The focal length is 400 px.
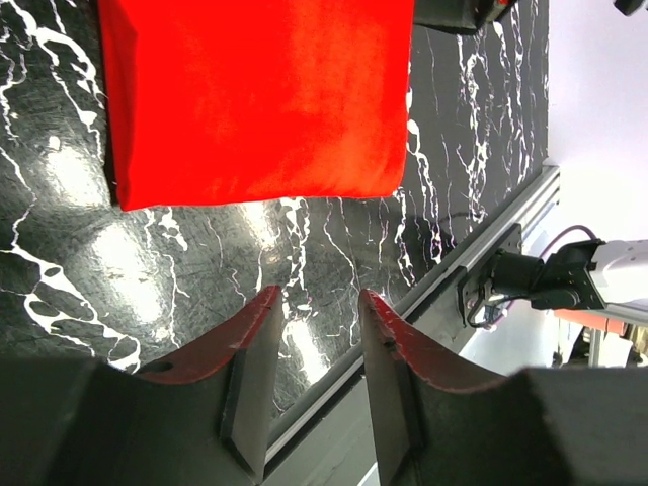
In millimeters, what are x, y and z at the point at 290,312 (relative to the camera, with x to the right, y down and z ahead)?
(-29, 54, 326)

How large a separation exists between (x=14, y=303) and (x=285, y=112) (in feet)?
0.608

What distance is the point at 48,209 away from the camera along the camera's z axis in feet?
0.648

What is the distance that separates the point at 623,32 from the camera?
58.9cm

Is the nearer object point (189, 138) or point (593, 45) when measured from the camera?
point (189, 138)

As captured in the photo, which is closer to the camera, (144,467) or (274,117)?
(144,467)

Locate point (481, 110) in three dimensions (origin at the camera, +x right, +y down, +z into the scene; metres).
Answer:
(0.198, -0.173, 0.498)

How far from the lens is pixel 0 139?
180 millimetres

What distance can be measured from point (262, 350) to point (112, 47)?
7.18 inches

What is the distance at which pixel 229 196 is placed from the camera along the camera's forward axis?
251 mm

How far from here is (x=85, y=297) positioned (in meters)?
0.217

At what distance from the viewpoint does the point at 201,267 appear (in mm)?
263

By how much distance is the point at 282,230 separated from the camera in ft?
1.003

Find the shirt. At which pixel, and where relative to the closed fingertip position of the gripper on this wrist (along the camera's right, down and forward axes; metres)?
(254, 91), offset (-0.042, -0.115, 0.094)

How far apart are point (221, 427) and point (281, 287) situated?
250 mm

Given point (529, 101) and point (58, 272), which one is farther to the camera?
point (529, 101)

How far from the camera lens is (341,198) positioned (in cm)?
34.6

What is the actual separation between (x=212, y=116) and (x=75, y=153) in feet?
0.242
